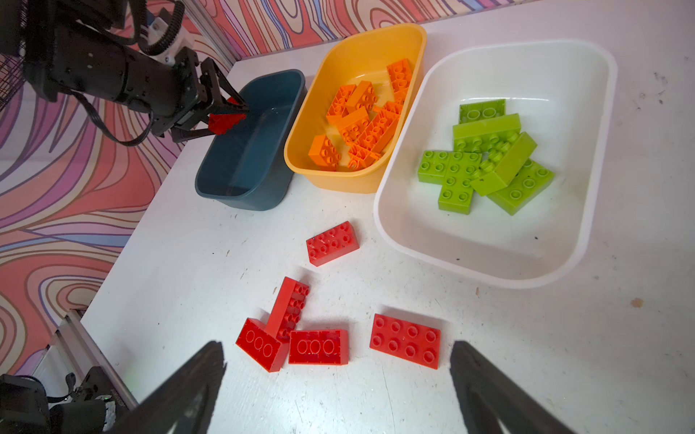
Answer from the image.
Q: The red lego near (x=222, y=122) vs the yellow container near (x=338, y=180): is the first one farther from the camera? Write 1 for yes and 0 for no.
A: 1
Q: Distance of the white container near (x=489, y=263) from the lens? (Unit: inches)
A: 9.6 in.
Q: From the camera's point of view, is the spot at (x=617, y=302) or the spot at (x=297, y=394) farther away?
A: The spot at (x=297, y=394).
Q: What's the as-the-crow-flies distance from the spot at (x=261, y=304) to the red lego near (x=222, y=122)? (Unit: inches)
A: 10.6 in.
